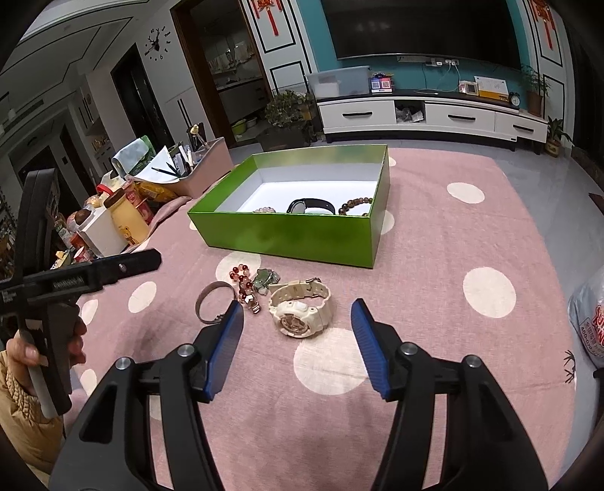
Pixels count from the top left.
Farther one, the cream watch at pixel 300,310 or the yellow bottle at pixel 127,217? yellow bottle
How far from the camera would you say the black watch at pixel 309,203 is? (Unit: cm) Digits only. 35.9
From the black watch at pixel 309,203, how far is point 331,149? (Unit: cm) Digits only. 11.4
distance camera the TV cabinet at pixel 426,113
(Unit: cm) Digits only. 134.4
